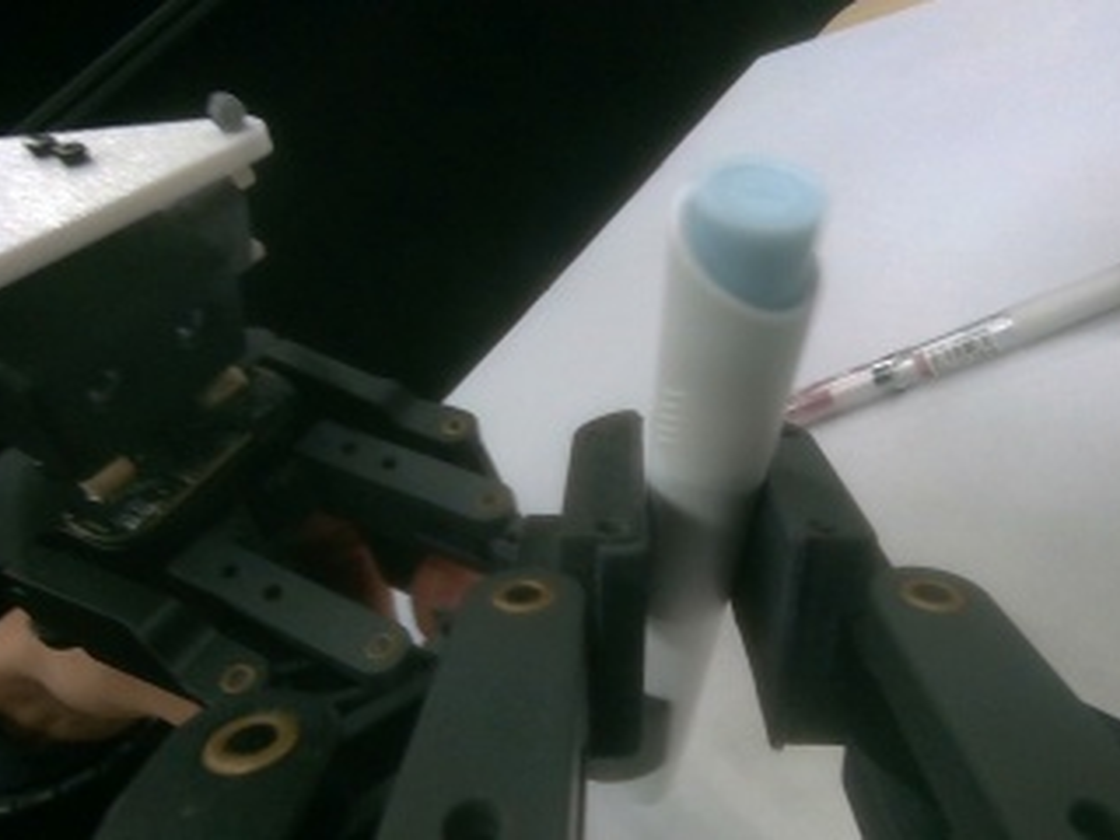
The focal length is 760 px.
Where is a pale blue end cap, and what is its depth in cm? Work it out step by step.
Location: (757, 204)
Endpoints: (740, 296), (760, 161)
Size in pixels = √((760 - 740)² + (296 - 161)²) = 136 px
Actual size ≈ 1.2 cm
Distance = focal length × actual size / size in pixels = 760 × 1.2 / 136 = 6.7 cm
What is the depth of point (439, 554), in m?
0.16
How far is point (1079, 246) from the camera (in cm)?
23.9
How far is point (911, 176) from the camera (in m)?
0.33
